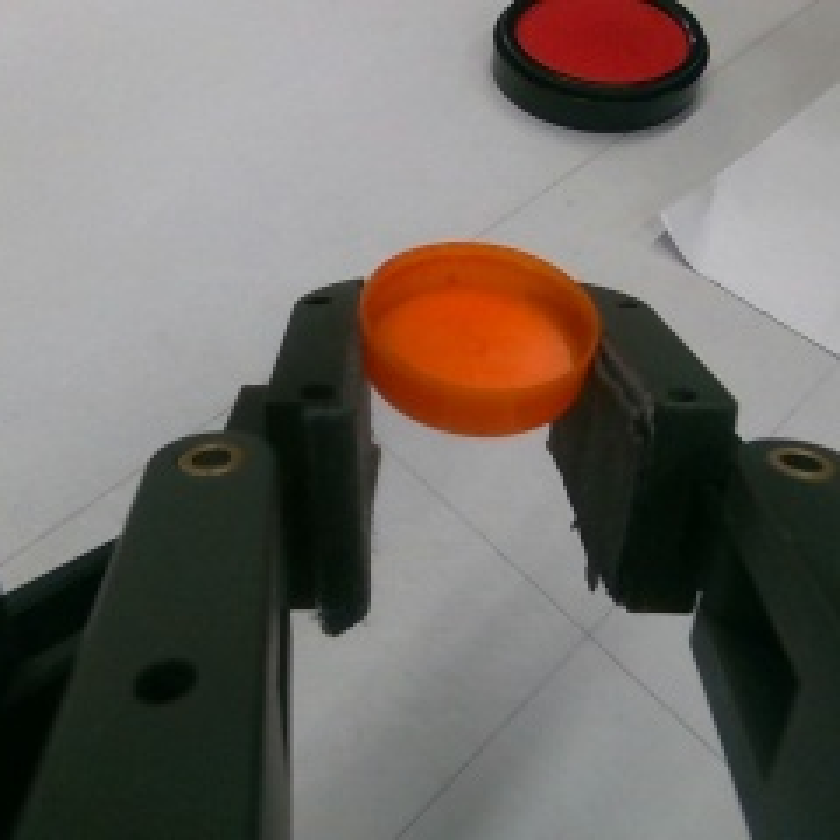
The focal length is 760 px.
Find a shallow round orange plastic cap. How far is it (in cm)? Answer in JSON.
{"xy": [477, 316], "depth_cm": 8.1}
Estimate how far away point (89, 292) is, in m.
0.198
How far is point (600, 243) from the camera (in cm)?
21.0
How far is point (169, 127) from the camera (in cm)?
23.6
